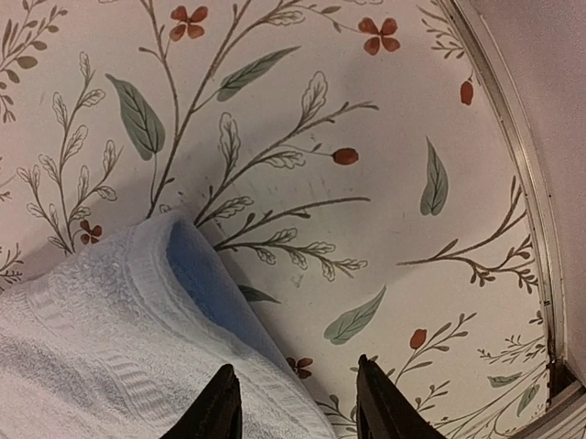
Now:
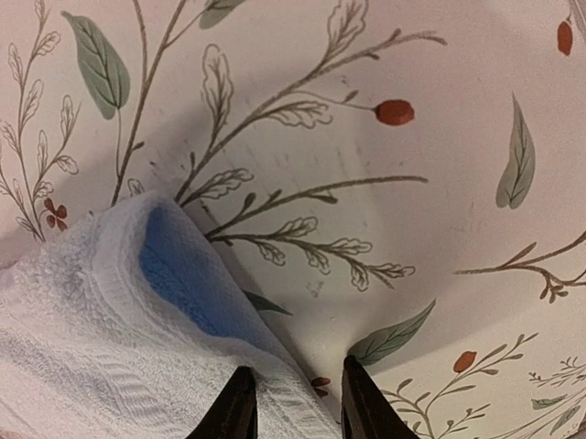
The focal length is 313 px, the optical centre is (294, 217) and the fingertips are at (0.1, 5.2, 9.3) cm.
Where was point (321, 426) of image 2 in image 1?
[300, 404]
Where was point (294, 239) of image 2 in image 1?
[281, 244]
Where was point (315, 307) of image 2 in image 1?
[298, 296]
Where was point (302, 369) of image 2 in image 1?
[284, 355]
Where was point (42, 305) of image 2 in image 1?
[76, 298]
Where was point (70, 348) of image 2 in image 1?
[84, 354]
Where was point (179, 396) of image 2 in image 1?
[182, 384]
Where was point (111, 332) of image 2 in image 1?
[131, 313]
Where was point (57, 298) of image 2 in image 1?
[91, 287]
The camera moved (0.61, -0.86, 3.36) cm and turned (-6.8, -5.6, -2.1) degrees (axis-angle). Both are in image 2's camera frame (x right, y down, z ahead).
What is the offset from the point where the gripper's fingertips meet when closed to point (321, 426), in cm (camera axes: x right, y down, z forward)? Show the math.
Same point in image 1: (300, 404)
Lens distortion: too large to triangulate
Depth by eye ≈ 10.3 cm
Right of the camera ≈ 1.1 cm
Down from the camera ≈ 8.2 cm
Offset = (right, down, depth) - fingertips = (1.1, 8.2, 10.3) - (0.1, 5.2, 9.3) = (1.0, 3.0, 1.0) cm
Is that point where the fingertips would close? no
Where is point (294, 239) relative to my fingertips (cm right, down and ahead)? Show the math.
Same point in image 1: (281, 244)
Lens distortion: small
Without the rotation = (281, 244) rotated by (6.8, 5.6, 2.1) degrees = (311, 207)
Shift in y = 207 - 239 = -32 px
Pixels from centre = 207 - 217 = -10 px
Depth = (focal length × move down - pixels from centre × move ahead) / shift = (313 × (-0.86) - (-10) × 3.36) / (-32) = (-269.18 - (-33.6)) / (-32) = -235.58 / (-32) = 7.4 cm
Right of the camera = (x - centre x) × depth / focal length = (294 - 294) × 7.4 / 313 = 0.0 cm
Down from the camera = (y - centre y) × depth / focal length = (239 - 217) × 7.4 / 313 = 0.5 cm
Offset = (right, down, depth) - fingertips = (0.0, 0.5, 7.4) - (0.1, 5.2, 9.3) = (-0.1, -4.7, -1.9) cm
Is that point where the fingertips would close? no
